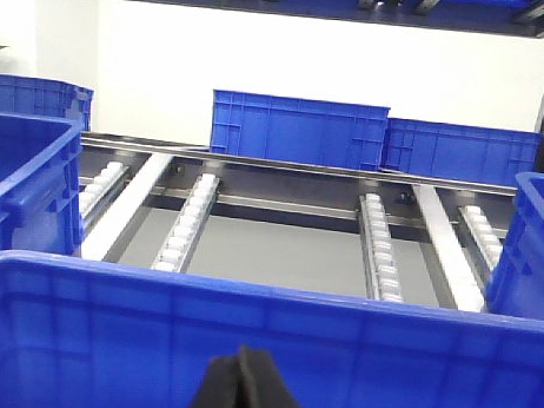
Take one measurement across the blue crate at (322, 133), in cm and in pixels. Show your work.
Actual span ≈ 37.7 cm
Edges: (214, 122), (382, 139)
Apparent span = √((382 − 214)² + (139 − 122)²) = 169 px
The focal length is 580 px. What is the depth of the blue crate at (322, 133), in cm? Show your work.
Distance from the camera = focal length × actual span ÷ apparent span = 580 × 37.7 ÷ 169 = 129.4 cm
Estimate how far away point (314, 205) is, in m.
1.017
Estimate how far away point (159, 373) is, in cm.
44.2
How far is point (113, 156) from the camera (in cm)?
101.9
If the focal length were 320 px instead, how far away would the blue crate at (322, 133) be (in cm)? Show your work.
Distance from the camera = focal length × actual span ÷ apparent span = 320 × 37.7 ÷ 169 = 71.4 cm
